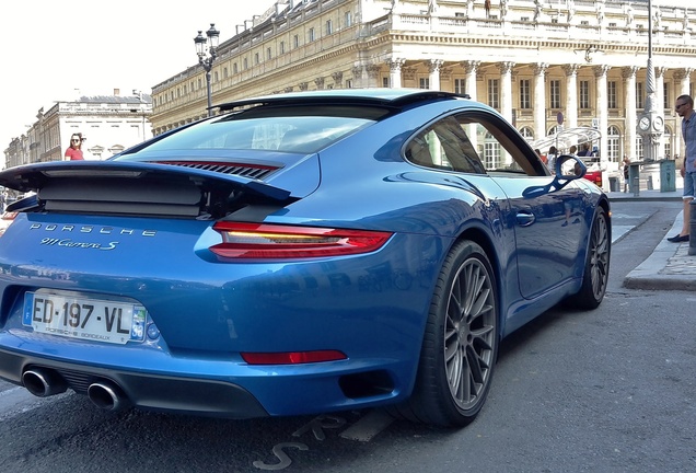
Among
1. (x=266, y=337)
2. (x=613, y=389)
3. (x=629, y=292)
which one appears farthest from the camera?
(x=629, y=292)

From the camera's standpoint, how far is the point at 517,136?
4.24 metres

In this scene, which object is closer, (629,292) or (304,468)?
(304,468)

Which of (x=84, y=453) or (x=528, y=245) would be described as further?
(x=528, y=245)

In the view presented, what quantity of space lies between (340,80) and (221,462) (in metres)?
71.5

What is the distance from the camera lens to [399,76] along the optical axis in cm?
6788

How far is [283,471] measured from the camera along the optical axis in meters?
2.56

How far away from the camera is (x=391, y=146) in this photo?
9.72 feet

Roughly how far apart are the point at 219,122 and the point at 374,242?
61.7 inches

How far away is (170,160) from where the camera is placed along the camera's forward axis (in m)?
2.94

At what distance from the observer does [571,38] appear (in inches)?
2872

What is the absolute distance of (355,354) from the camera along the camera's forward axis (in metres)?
2.42

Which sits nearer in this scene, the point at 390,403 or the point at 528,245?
the point at 390,403

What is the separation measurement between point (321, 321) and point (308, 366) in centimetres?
16

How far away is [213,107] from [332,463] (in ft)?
7.45

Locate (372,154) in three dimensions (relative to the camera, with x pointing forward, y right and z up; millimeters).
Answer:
(2848, 100, 332)

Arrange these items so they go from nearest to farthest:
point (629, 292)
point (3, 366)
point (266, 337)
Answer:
1. point (266, 337)
2. point (3, 366)
3. point (629, 292)

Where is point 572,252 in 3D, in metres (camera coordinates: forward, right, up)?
(4.54, 1.46, -0.10)

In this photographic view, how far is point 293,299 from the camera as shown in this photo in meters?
2.25

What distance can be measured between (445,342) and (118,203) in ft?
4.59

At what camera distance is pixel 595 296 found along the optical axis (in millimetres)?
5230

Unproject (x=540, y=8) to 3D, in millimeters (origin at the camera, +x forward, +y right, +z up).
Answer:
(74375, 20397, 24232)

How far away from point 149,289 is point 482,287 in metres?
1.54
